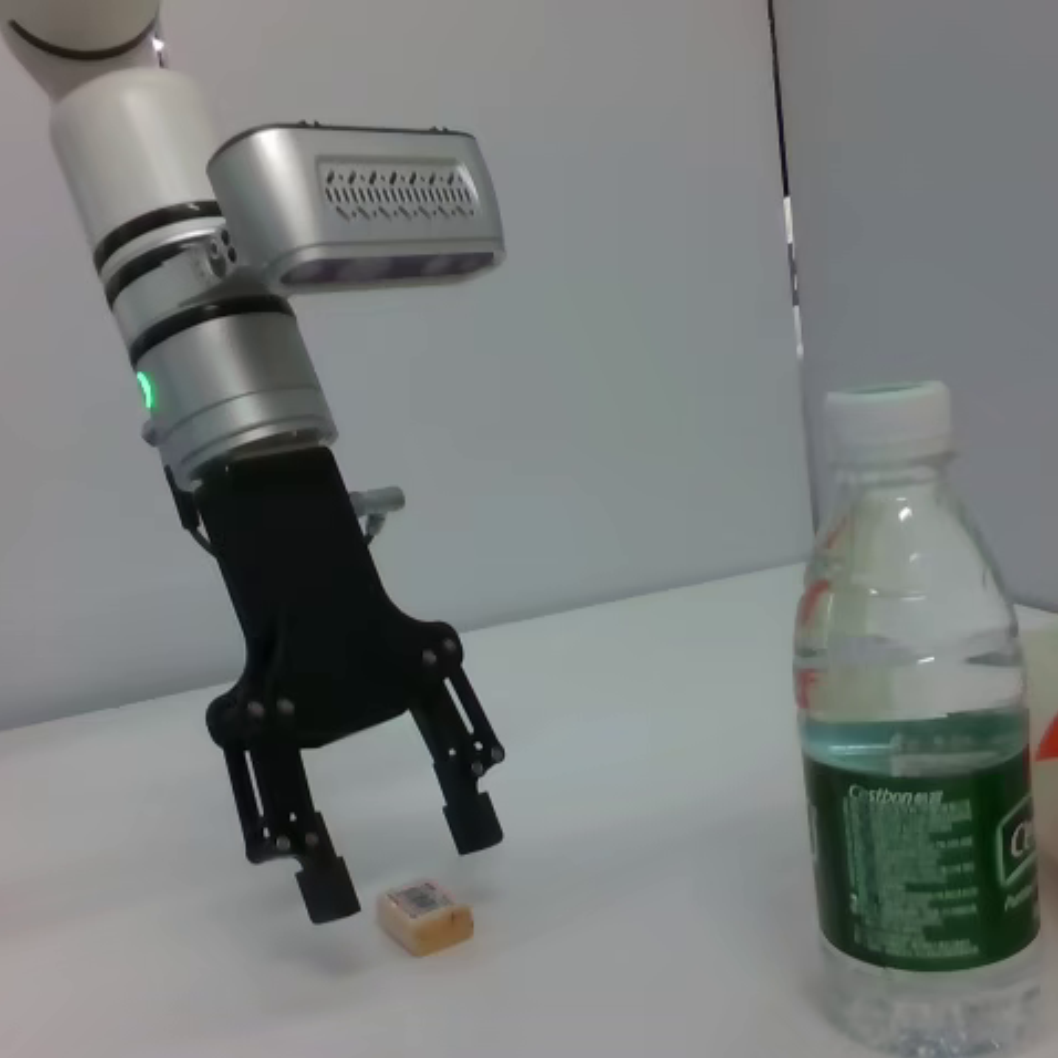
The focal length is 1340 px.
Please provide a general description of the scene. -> A silver and white robot arm with a black two-finger gripper reaches down over a white surface, with a small pale yellow block near its fingertips. A clear plastic bottle with a green label and a white cap stands on the right. Plain grey panels form the background.
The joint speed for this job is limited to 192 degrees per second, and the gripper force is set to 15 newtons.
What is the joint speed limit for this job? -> 192 degrees per second
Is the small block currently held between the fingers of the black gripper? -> No, the block is resting on the white surface.
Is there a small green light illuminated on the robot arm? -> Yes, it is lit.
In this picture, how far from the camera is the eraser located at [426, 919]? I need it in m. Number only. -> 0.450
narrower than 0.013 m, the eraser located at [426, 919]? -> No
